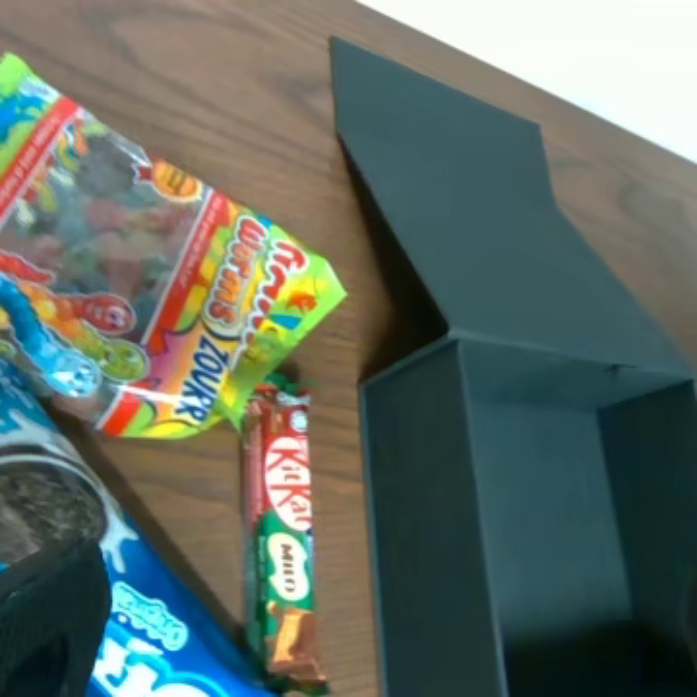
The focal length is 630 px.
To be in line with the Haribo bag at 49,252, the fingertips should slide 5 in left.
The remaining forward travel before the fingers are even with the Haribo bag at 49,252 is 7 in.
